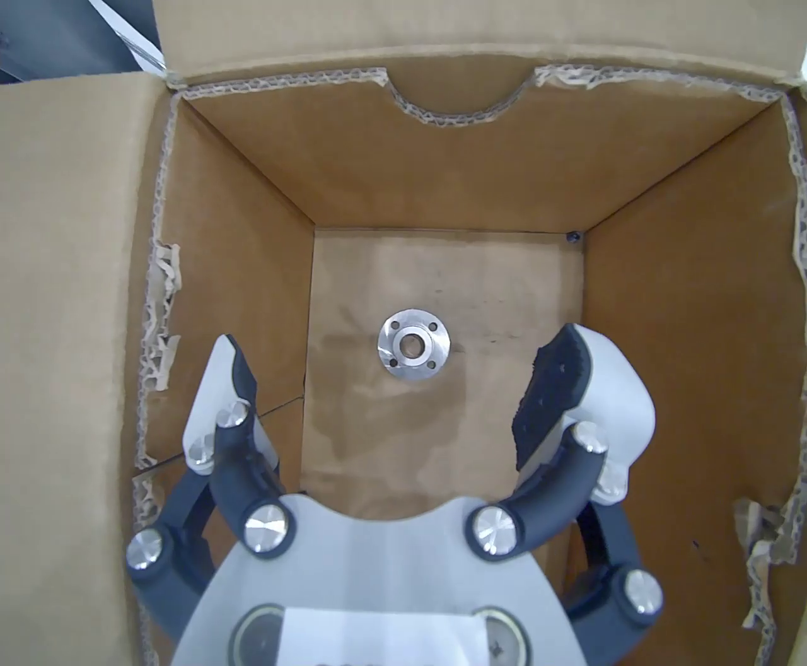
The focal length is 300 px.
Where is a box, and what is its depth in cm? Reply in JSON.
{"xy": [326, 169], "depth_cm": 16.4}
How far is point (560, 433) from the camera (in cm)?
7.1
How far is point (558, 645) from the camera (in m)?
0.04
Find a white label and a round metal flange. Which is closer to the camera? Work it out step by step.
White label: at (315, 637), depth ≈ 4.1 cm
Round metal flange: at (413, 340), depth ≈ 24.4 cm
Compare the depths: 4.1 < 24.4
Answer: white label
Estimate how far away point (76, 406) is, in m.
0.10
